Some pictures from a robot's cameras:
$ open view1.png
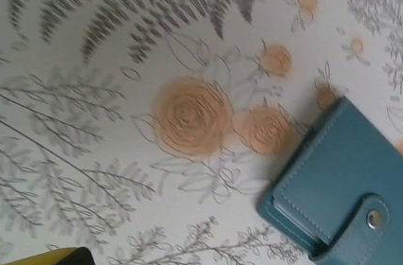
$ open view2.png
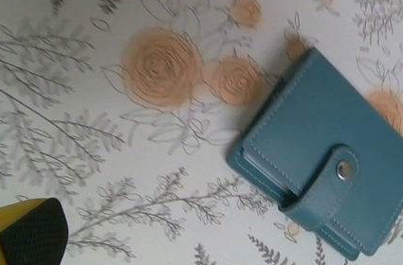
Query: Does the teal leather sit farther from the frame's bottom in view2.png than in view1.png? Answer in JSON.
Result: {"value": "yes"}
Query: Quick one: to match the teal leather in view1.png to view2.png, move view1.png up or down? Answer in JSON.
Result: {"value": "up"}
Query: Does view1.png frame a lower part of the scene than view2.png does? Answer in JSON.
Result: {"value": "no"}
